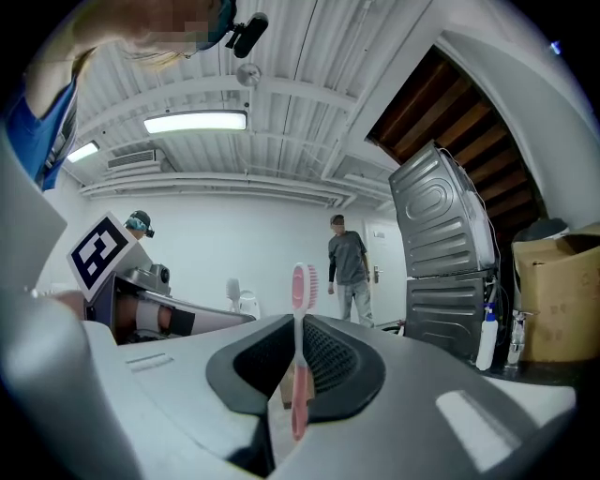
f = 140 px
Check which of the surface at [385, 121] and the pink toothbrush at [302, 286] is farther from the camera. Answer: It's the surface at [385, 121].
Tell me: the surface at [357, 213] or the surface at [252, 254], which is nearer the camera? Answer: The surface at [252, 254] sits closer.
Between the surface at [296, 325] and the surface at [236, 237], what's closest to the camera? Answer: The surface at [296, 325], it seems.
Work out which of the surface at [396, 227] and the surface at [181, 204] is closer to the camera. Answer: The surface at [181, 204] is nearer the lens.
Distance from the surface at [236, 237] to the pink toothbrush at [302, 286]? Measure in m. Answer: Just about 2.25 meters.
